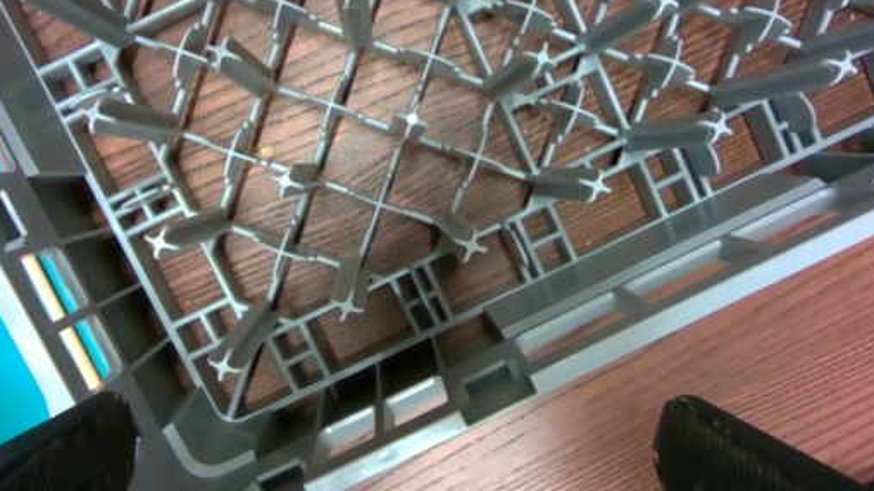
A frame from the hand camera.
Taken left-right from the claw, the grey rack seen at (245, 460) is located 67 millimetres left.
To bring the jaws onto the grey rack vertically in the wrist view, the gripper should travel 129 millimetres down.
